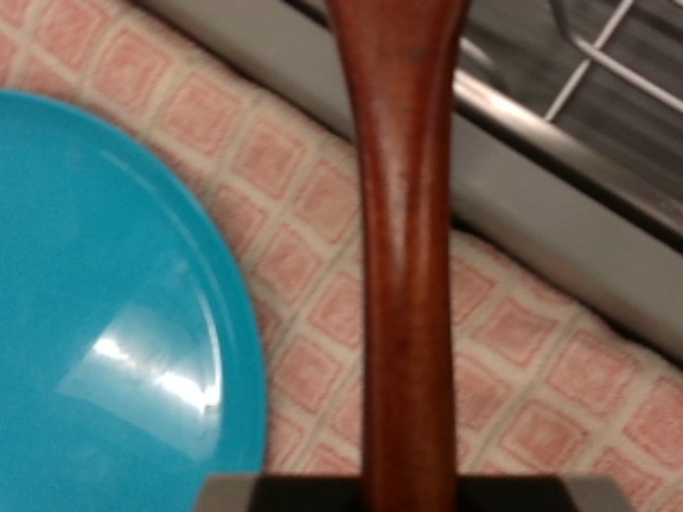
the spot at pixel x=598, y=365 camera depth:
6.6 inches.
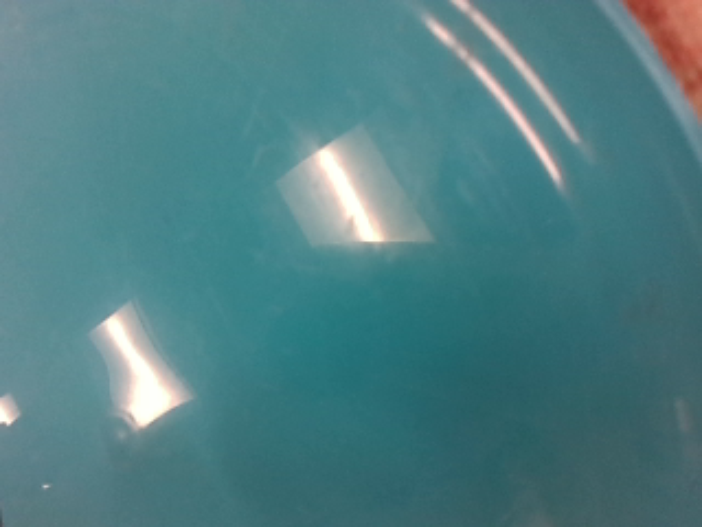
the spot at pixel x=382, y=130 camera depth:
3.3 inches.
